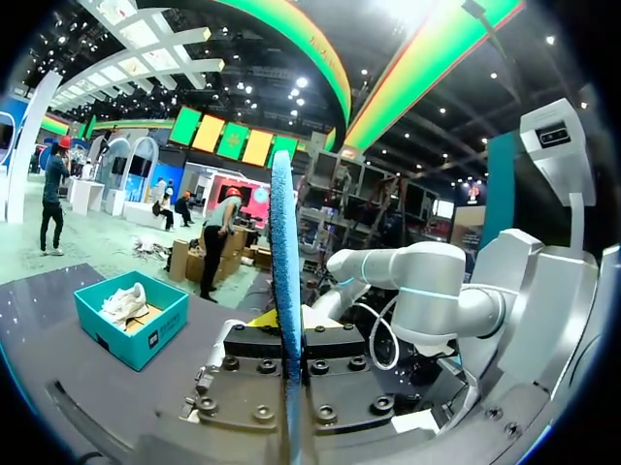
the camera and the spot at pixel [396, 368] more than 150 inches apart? Nope.
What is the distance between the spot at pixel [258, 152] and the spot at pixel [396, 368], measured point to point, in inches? 276.8 inches.
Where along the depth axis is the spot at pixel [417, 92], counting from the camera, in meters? 2.989 meters.
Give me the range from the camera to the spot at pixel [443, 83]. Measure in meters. 2.914 meters.
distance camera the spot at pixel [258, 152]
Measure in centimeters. 667.5 centimeters.
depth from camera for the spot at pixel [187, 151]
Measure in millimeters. 6255 millimeters.
